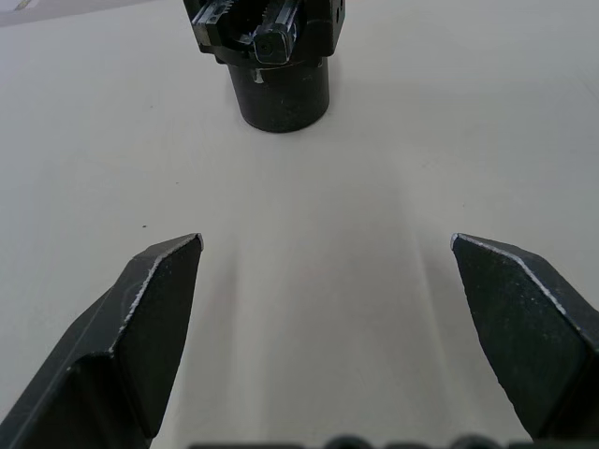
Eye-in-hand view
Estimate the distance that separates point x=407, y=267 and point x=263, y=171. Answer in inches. About 3.1 inches
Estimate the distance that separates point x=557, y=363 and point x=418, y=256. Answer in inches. About 2.9 inches
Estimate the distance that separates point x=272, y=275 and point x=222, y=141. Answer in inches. About 3.3 inches
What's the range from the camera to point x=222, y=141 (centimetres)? About 18.8 centimetres
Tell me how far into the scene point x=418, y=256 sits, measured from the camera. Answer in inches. About 5.3 inches
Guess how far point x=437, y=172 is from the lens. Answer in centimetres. About 15.6 centimetres
